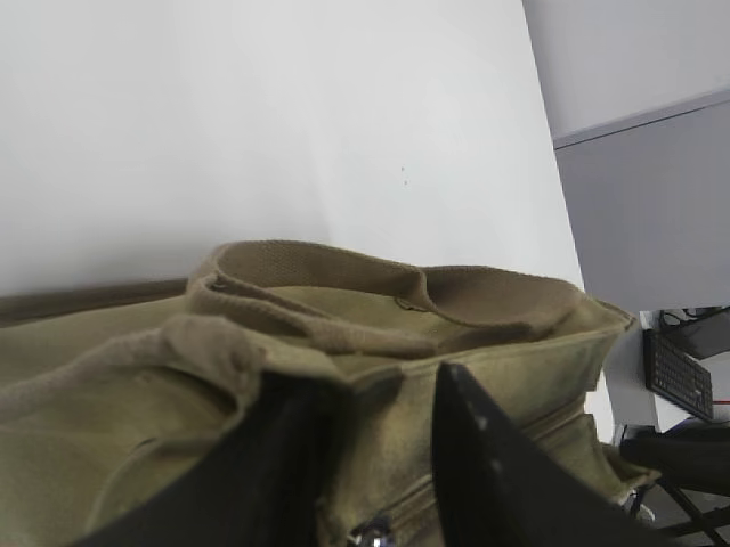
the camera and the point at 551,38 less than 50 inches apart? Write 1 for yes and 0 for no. 1
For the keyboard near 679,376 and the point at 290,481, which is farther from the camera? the keyboard near 679,376
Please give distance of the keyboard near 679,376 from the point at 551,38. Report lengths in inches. 36.9 inches
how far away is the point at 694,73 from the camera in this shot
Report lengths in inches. 25.0 inches
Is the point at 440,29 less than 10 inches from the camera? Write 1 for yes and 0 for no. 0
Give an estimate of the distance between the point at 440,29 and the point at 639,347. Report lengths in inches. 38.0 inches
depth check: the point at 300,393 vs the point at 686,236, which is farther the point at 686,236
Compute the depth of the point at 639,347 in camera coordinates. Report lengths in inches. 48.3 inches
